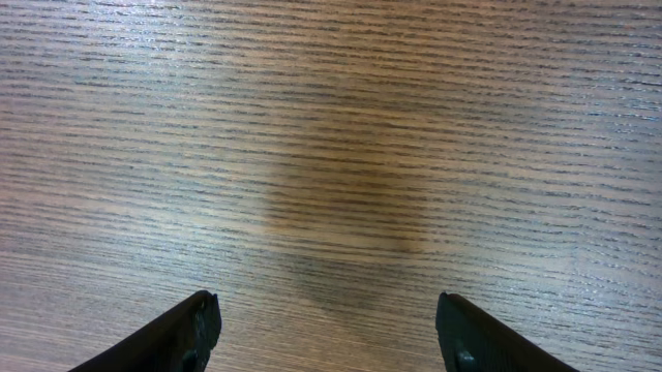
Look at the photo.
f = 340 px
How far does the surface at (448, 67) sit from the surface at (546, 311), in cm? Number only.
8.8

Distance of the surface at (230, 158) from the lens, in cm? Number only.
10.5

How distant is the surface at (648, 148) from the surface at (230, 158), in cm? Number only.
11.6

